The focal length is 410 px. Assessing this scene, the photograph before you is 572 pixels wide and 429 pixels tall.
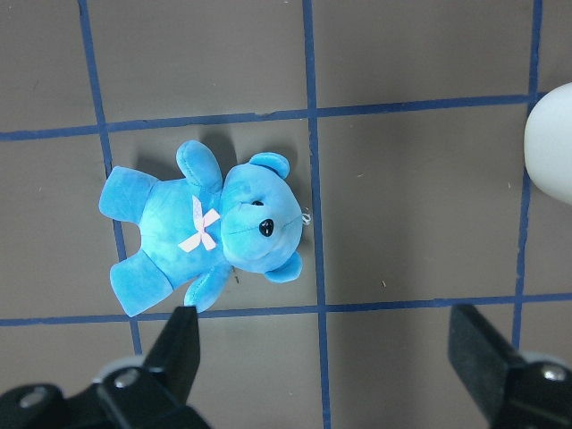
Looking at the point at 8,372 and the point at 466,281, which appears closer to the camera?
the point at 466,281

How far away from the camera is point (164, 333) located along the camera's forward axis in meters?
0.126

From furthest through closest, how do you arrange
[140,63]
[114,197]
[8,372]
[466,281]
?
[8,372] → [466,281] → [140,63] → [114,197]

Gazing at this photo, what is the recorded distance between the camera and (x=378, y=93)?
45.4cm

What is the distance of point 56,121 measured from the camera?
46.9 centimetres

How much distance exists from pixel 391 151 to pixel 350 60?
0.358ft

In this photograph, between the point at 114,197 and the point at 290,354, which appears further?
the point at 290,354

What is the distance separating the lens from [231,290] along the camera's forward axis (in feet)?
1.628

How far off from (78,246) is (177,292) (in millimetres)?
130

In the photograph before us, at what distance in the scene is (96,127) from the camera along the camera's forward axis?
46.9 centimetres

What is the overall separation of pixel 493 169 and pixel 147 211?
1.251ft

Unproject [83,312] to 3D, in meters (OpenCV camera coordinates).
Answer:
(-0.254, 0.122, 0.509)

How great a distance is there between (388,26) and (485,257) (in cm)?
28.3

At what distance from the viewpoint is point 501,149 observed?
18.13 inches

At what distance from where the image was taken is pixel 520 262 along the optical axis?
480 mm

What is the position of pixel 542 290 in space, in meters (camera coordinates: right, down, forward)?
(0.296, 0.090, 0.485)

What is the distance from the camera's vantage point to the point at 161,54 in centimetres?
45.3

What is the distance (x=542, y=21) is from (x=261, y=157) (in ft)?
1.091

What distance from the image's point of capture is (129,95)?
1.514 feet

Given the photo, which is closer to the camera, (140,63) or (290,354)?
(140,63)

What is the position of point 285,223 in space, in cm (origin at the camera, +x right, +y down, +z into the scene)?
(-0.4, 1.0, 41.4)

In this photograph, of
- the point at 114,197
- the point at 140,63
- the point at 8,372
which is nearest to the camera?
the point at 114,197

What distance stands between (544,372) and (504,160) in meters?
0.411
